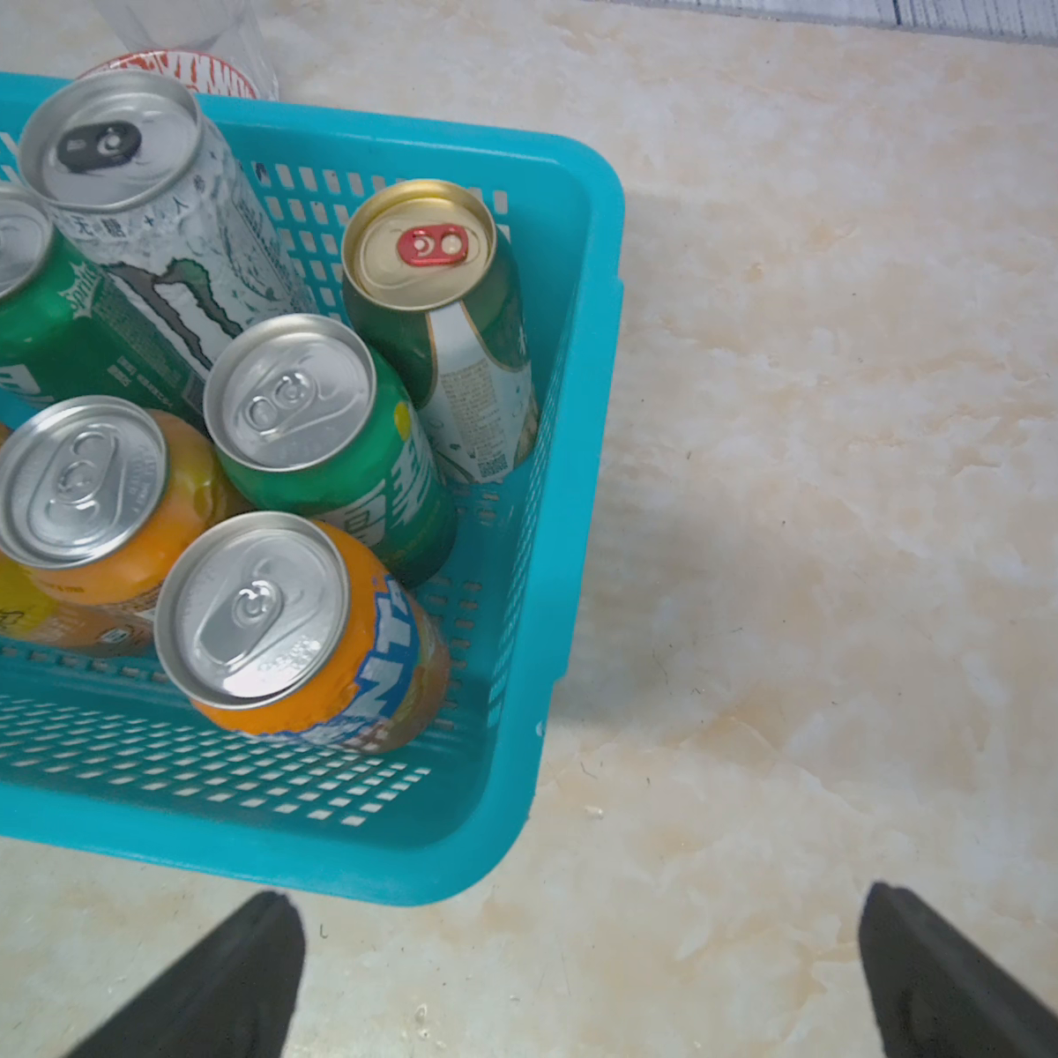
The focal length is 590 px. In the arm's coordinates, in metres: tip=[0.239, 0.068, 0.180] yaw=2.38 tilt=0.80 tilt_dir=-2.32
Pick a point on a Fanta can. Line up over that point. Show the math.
Fanta can: pixel (298, 632)
Going straight down, the gripper lands at: (591, 825)
Error right in the picture: about -0.082 m
Error up in the picture: about 0.051 m
Picture right, in the arm's axes = (cos(yaw), sin(yaw)) = (cos(2.38), sin(2.38)) = (-0.724, 0.690)
Picture up, in the arm's axes = (-sin(yaw), cos(yaw)) = (-0.690, -0.724)
Move = error right * picture right + error up * picture up = -0.082 * (-0.724, 0.690) + 0.051 * (-0.690, -0.724) = (0.024, -0.094) m
New position = tip + move = (0.239, 0.068) + (0.024, -0.094) = (0.263, -0.026) m
Distance to move = sqrt(0.024^2 + (-0.094)^2) = 0.097 m
Lined up already (within 0.02 m)? 0.097 >= 0.02, so no
